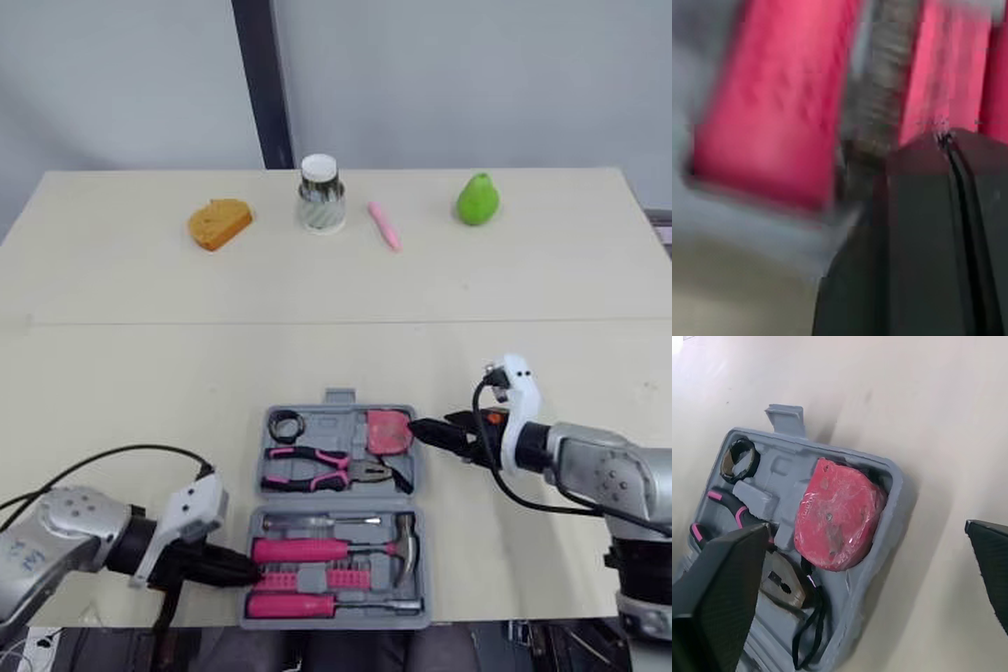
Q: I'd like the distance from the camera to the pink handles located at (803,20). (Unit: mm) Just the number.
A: 104
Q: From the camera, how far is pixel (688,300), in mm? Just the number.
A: 111
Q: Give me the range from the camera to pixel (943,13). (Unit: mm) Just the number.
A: 116
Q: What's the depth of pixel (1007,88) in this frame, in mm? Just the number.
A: 117
